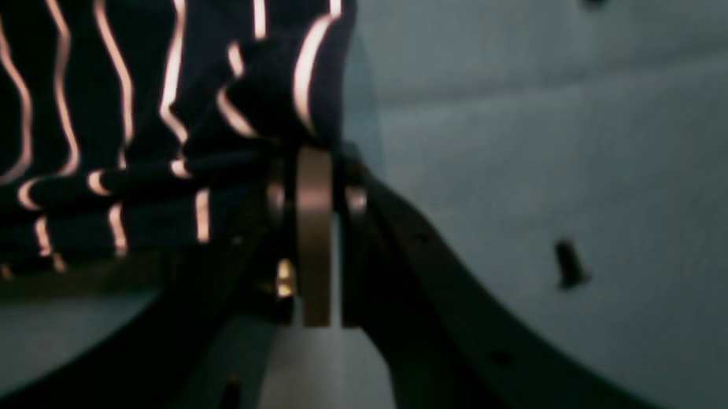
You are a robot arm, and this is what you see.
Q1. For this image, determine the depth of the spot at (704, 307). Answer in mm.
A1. 164 millimeters.

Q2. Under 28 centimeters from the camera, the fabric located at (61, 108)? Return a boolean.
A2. True

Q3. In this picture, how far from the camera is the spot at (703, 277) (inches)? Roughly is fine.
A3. 6 inches.

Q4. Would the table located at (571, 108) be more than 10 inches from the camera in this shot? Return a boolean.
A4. False

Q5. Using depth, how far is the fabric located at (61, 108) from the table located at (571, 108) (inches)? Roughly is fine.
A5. 8 inches.

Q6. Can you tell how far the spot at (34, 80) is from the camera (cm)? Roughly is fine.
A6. 16 centimeters.

